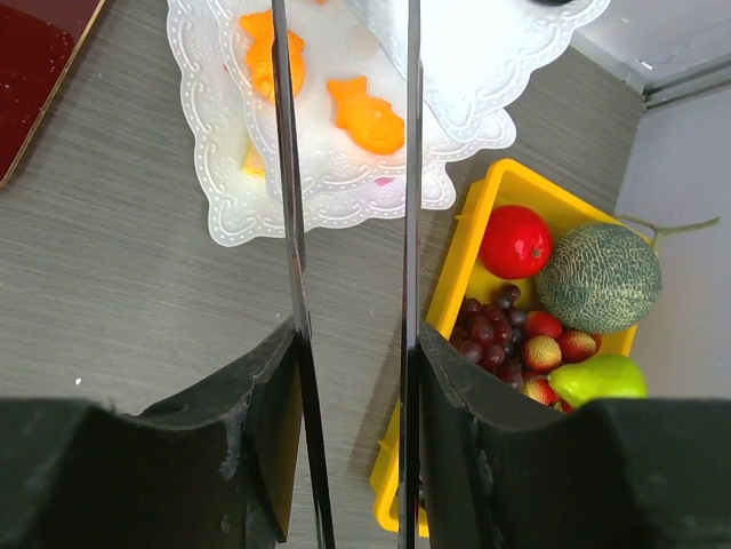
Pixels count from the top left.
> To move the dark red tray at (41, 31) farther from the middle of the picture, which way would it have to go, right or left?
Left
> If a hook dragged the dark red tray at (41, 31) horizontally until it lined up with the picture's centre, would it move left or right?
Right
